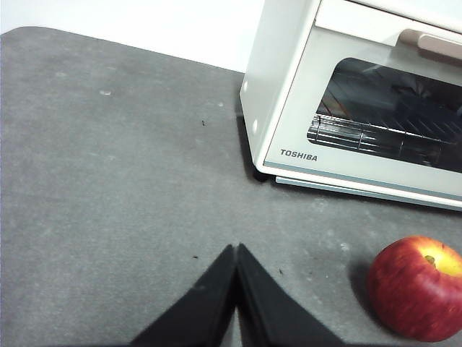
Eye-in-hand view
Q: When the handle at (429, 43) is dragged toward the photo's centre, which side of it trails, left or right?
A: right
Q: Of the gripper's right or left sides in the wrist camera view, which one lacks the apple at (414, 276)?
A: left
